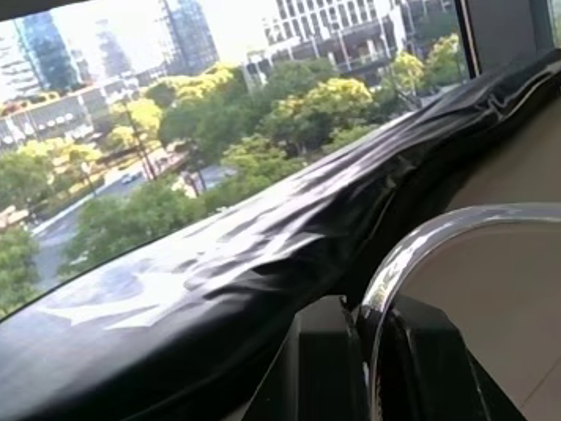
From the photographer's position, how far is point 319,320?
0.08 meters

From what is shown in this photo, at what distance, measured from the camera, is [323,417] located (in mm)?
64

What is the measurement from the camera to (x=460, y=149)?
0.50 metres

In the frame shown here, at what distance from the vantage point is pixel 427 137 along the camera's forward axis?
49.4 cm

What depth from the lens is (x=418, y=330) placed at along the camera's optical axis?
79 mm

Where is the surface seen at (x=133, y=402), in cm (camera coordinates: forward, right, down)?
(28.2, -6.7, 8.9)

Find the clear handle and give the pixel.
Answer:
(453, 226)

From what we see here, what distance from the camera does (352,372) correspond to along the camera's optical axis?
70 mm

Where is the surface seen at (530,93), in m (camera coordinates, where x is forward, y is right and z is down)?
(0.590, 0.238, -0.110)

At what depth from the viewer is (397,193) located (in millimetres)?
433

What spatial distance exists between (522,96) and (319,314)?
1.834 ft

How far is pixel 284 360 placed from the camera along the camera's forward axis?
7.5 centimetres

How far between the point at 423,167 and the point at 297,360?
40.9cm
